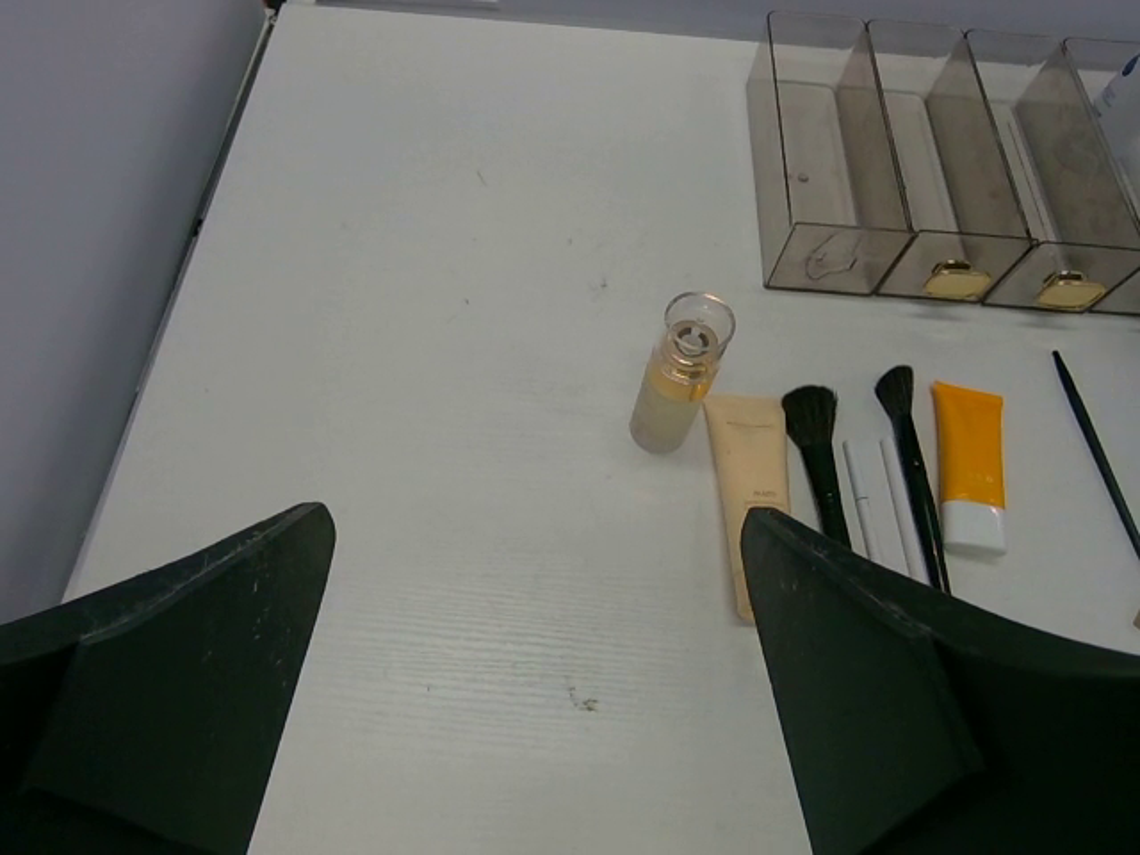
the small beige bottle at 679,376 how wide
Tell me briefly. Looks like 3.5 cm.
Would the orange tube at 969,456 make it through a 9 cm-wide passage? yes
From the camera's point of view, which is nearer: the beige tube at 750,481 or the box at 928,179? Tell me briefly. The beige tube, it seems.
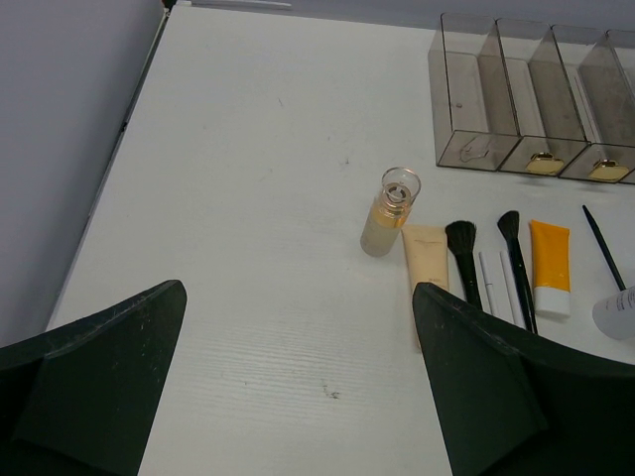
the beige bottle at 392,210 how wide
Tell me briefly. Looks like 3.6 cm.
